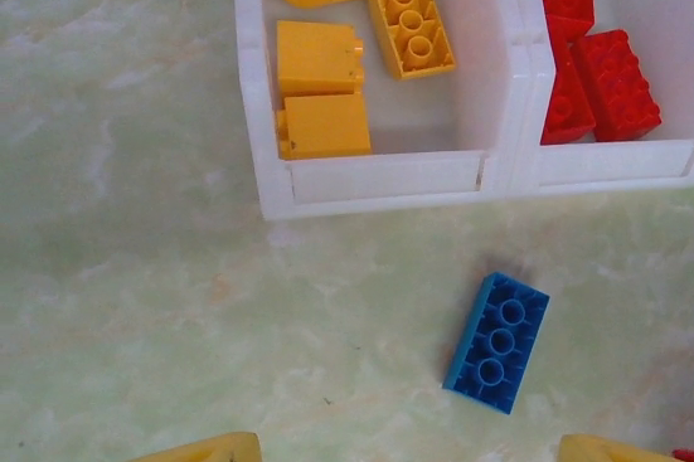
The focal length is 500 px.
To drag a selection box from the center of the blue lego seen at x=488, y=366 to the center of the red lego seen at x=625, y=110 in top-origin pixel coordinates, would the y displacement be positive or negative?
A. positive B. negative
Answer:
B.
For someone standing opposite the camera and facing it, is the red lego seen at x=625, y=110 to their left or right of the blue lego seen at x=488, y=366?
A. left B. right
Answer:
A.
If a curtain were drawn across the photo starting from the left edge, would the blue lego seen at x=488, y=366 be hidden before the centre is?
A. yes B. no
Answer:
B.
